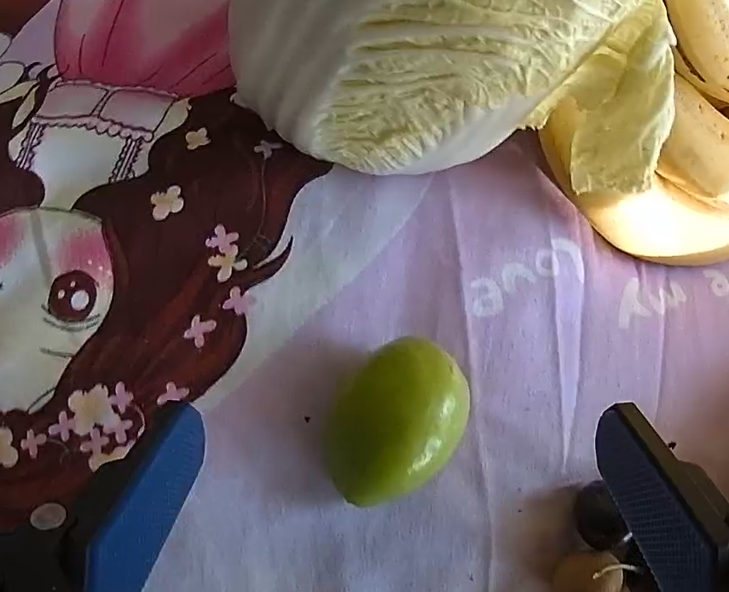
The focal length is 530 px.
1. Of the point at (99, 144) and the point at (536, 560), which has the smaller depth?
The point at (536, 560).
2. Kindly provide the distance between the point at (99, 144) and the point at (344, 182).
10.1 cm.
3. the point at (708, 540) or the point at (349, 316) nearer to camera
The point at (708, 540).
